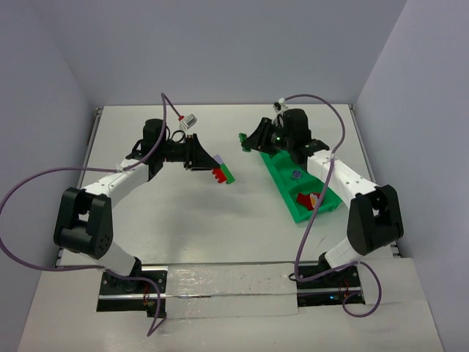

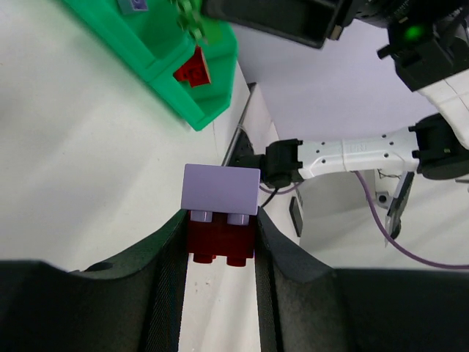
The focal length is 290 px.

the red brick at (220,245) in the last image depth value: 4.8 inches
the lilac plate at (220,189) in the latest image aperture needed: 0.7 inches
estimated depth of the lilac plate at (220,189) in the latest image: 4.5 inches
